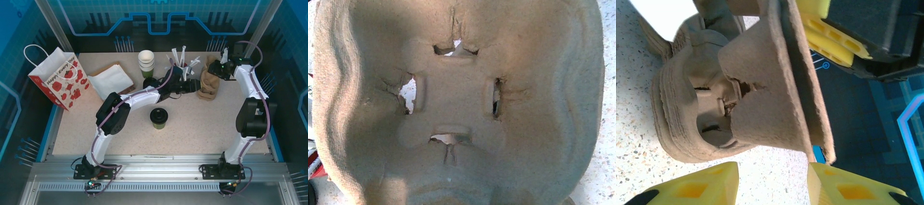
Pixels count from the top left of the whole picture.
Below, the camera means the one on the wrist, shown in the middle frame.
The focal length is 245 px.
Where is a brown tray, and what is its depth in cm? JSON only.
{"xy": [455, 106], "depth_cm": 13.2}
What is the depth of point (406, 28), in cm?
11.6
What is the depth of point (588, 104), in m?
0.088
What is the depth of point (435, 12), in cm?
10.9
